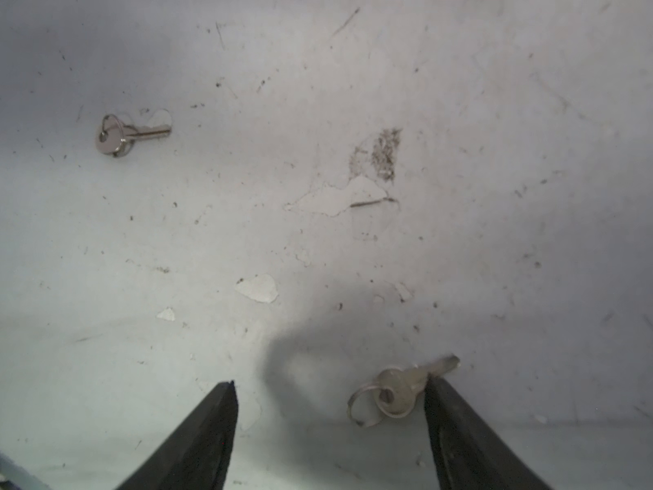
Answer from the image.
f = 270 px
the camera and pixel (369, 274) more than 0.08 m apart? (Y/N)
Y
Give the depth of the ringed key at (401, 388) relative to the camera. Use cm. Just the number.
10.1
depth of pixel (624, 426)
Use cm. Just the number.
8.6
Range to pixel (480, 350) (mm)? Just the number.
95
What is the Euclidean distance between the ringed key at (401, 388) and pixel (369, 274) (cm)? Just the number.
4.0
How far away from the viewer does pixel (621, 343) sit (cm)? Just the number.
8.6
